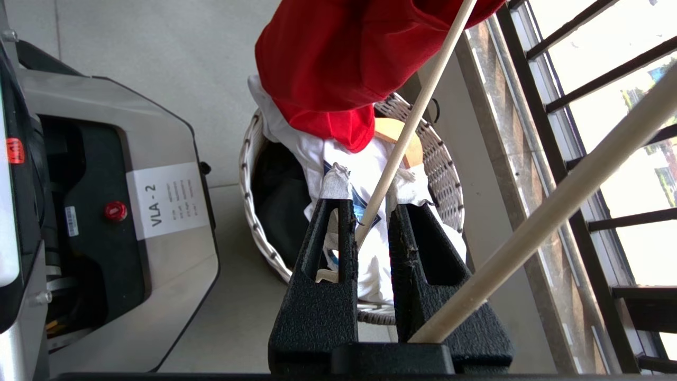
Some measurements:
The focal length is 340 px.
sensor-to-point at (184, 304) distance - 0.45 metres.
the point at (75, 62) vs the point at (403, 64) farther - The point at (75, 62).
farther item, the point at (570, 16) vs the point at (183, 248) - The point at (570, 16).
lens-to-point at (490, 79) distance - 0.78 metres.
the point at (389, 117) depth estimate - 0.62 metres.
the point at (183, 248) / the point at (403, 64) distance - 0.38 metres.
